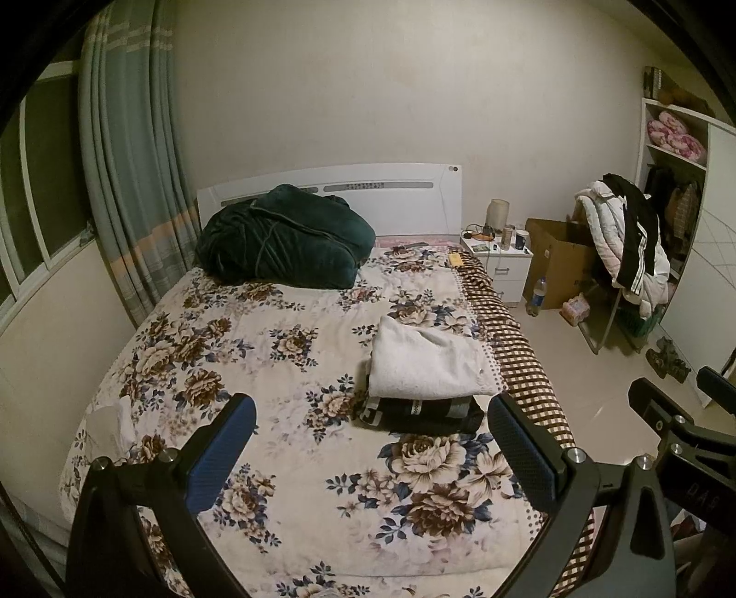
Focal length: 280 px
**Question:** Tell me the distance from the viewpoint to the floral bed cover near 258,349.
**Answer:** Roughly 0.95 m

**Question:** How far back from the lens is the folded black garment near 421,414?
**Answer:** Roughly 0.65 m

**Question:** Which object, the folded white garment near 425,361 or the white headboard near 391,193, has more distance to the camera?
**Answer:** The white headboard

**Question:** Please report the distance between the lens and pixel 403,181.
**Answer:** Roughly 1.61 m

**Question:** In this picture, how far from the camera is pixel 378,185?
**Answer:** Roughly 1.62 m

**Question:** Measure the straight-line distance from the folded white garment near 425,361 to the folded black garment near 421,414.
**Answer:** Roughly 0.13 m

